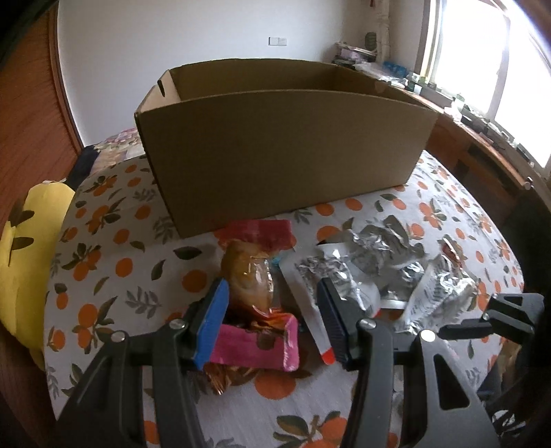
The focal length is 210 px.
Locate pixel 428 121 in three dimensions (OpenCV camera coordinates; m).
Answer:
(0.182, -0.126, 0.175)

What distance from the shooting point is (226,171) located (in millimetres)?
145

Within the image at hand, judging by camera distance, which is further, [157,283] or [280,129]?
[157,283]

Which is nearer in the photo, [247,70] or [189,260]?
[189,260]

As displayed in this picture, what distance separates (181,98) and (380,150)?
29.4cm

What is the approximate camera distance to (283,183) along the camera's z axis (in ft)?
0.581

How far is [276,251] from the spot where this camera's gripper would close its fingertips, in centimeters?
3.4

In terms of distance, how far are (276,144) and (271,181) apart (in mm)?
36

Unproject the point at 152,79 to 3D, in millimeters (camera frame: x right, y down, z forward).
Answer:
(-1018, -1246, 1215)

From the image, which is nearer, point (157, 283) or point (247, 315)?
point (247, 315)

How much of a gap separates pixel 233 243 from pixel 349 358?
109 mm

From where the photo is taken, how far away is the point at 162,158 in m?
0.116

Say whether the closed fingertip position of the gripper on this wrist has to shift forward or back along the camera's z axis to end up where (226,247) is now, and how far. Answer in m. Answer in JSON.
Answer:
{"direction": "forward", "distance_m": 0.031}

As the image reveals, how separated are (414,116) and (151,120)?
234mm

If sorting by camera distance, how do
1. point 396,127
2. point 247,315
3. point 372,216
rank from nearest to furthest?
point 247,315, point 396,127, point 372,216

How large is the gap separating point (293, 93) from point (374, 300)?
156 millimetres

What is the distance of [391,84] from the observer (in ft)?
3.772

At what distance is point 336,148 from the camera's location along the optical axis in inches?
6.52

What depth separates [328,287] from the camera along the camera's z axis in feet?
0.346

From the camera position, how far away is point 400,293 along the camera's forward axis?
0.495 ft

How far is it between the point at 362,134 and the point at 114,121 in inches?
82.43

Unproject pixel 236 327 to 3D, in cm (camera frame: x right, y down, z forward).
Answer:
(-2.2, 5.8, 11.3)

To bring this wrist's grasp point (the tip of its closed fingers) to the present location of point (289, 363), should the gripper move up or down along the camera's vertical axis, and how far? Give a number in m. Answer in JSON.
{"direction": "down", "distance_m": 0.038}

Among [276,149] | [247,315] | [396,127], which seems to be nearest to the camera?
[247,315]

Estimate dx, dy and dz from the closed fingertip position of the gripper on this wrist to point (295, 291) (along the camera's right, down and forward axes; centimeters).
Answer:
(1.5, 0.8, 1.1)

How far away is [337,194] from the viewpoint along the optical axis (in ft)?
0.726

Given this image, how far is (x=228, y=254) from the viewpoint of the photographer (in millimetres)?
142
